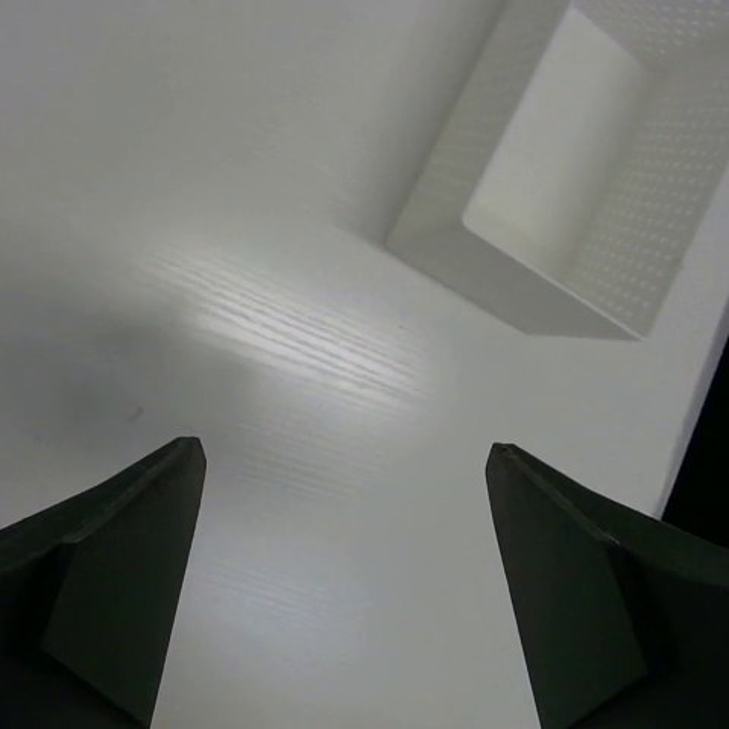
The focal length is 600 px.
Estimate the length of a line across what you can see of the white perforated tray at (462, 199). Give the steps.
Physical size ≈ 15.0 cm
Opposite edges: (469, 77), (713, 191)
Apparent size = √((713 − 469)² + (191 − 77)²) = 269 px
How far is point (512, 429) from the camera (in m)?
0.398
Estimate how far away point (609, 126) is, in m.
0.397
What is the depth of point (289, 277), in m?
0.345
